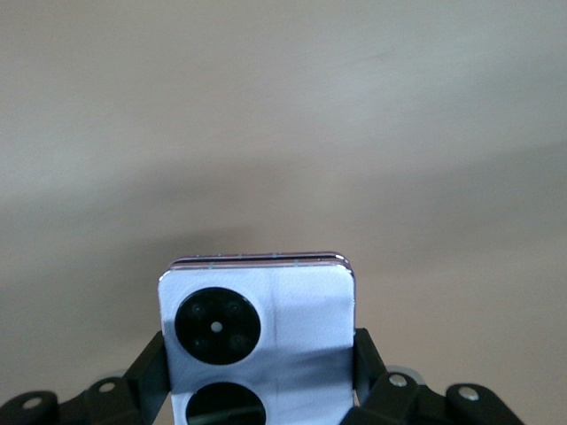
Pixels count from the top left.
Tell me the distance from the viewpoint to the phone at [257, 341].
13.0 cm
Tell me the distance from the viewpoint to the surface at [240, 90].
28.1 cm
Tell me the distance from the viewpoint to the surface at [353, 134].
29.1 cm
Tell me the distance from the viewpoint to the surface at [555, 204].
30.9 cm
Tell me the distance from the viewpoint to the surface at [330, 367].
13.4 cm
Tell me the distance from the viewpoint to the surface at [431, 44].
27.6 cm
